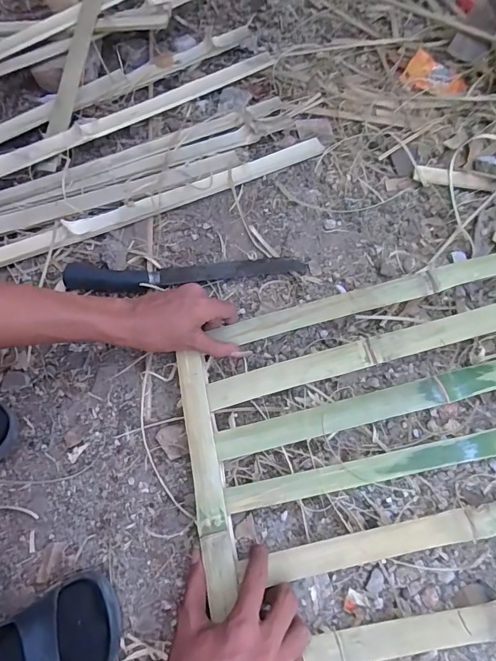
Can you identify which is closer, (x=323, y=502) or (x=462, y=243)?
(x=323, y=502)

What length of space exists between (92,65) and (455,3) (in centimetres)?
64.8

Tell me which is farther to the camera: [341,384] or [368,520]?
[341,384]

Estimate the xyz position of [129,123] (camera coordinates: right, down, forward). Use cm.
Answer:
(-17.4, -30.4, 61.0)

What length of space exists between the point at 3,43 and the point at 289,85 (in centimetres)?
43.4

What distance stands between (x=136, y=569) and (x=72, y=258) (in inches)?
14.95

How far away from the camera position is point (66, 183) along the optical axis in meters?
0.58

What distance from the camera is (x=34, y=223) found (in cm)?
55.7

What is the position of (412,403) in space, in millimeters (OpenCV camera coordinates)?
(169, 75, 427)

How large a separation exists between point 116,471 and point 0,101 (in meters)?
0.62

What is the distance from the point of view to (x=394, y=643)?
13.98 inches

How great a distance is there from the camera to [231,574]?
0.37 meters

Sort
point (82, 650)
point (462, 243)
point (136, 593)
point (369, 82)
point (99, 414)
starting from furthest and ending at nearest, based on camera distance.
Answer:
point (369, 82), point (462, 243), point (99, 414), point (136, 593), point (82, 650)

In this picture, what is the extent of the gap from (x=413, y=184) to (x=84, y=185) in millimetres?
462

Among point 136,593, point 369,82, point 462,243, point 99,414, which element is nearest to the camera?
point 136,593

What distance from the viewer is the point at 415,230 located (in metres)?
0.57

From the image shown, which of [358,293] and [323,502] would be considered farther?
[358,293]

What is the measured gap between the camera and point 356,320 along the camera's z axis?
1.666 ft

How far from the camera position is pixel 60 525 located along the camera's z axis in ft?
1.41

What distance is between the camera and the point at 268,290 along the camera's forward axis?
1.738ft

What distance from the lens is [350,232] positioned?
564 mm

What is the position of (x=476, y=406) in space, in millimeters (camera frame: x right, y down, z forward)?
(252, 84, 457)

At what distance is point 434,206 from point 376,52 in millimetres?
307
